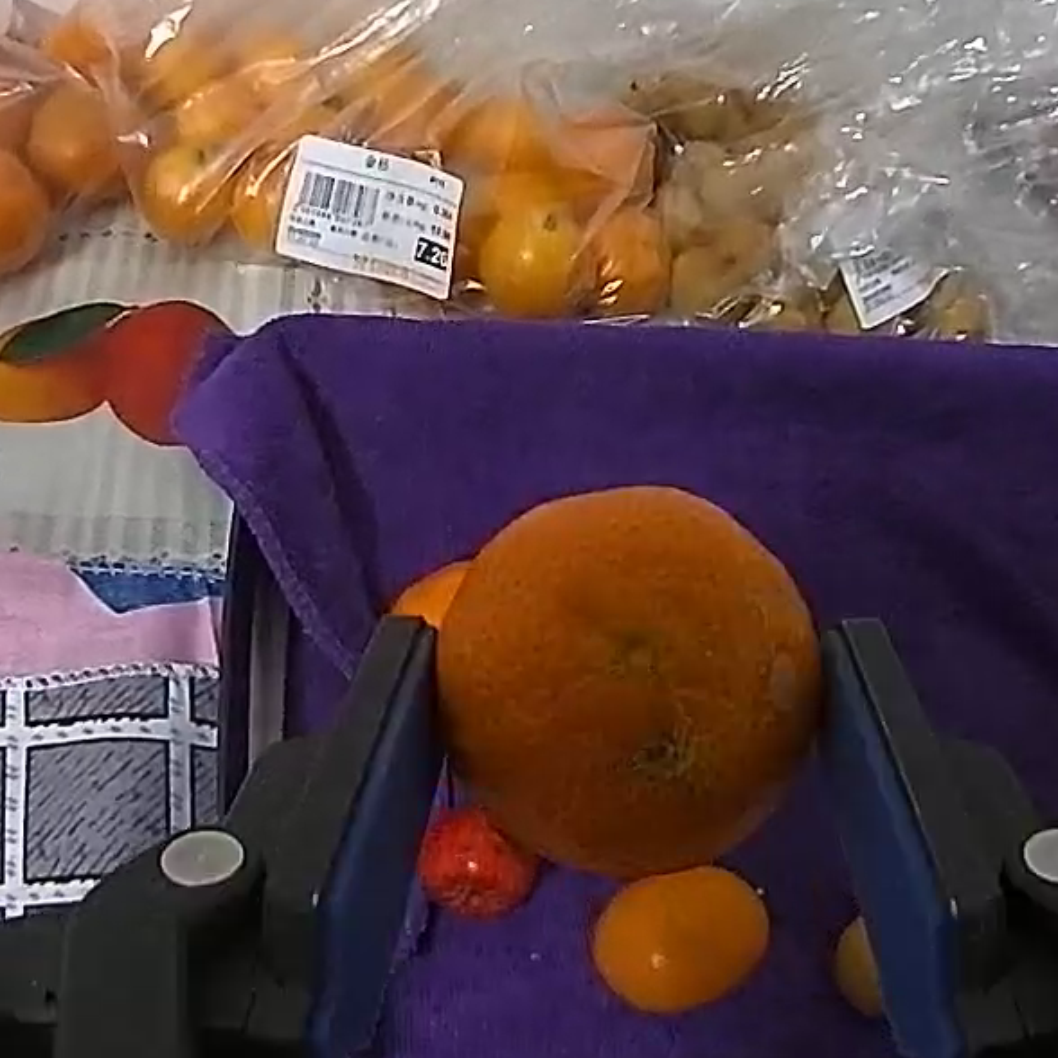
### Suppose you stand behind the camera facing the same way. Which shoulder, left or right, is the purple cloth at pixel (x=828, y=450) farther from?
left

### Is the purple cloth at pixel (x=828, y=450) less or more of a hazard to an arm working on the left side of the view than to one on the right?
less

